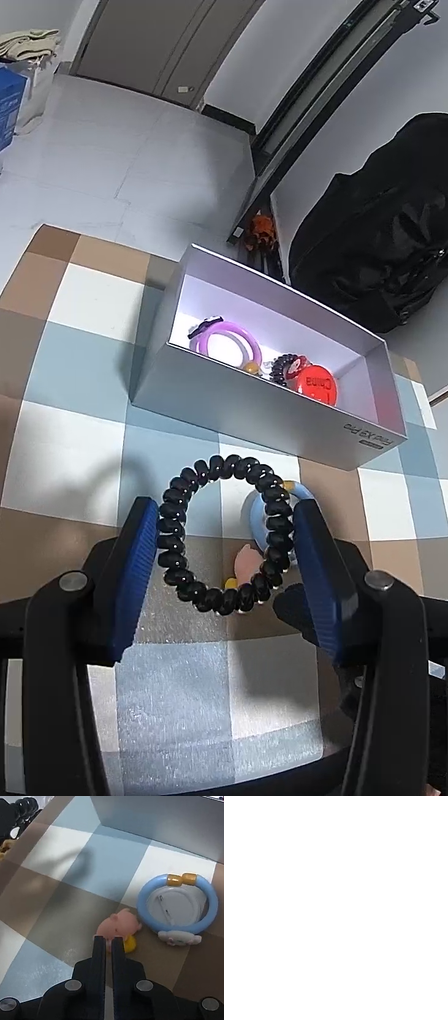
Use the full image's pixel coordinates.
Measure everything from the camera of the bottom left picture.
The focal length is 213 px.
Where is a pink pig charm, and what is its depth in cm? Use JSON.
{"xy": [119, 924], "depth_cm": 14.9}
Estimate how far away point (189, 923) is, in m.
0.14
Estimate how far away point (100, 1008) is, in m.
0.07
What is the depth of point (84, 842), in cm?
21.6
